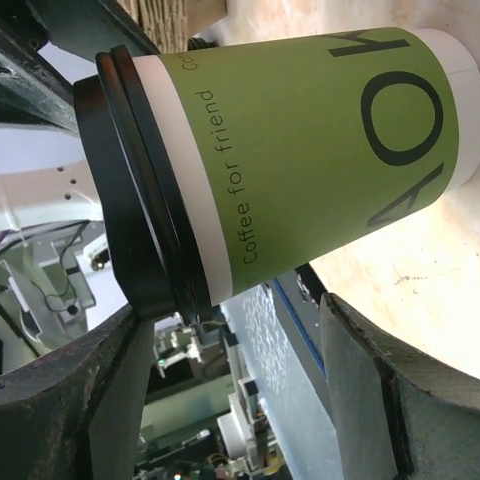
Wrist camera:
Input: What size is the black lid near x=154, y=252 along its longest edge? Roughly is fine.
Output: About 7 centimeters
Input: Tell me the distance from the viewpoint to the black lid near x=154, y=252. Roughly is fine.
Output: About 10 centimeters
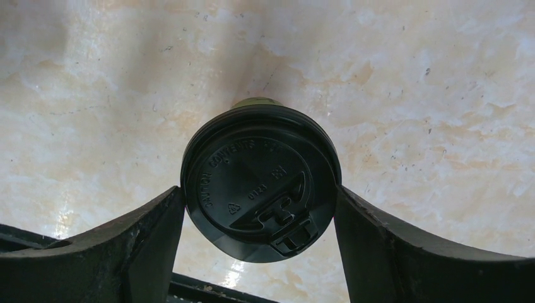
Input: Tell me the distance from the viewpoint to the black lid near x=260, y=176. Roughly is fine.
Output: About 14 centimeters
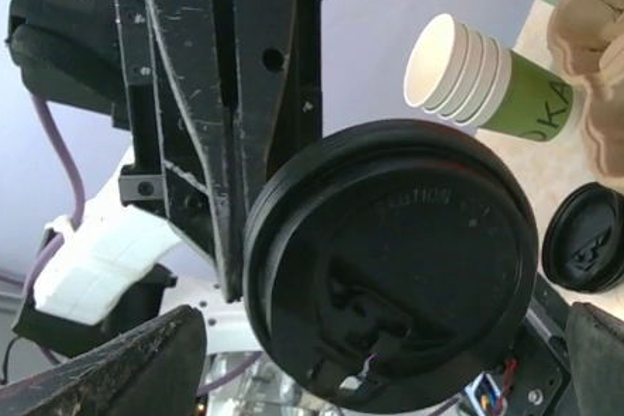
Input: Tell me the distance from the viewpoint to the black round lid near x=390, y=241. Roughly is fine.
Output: About 15 centimeters
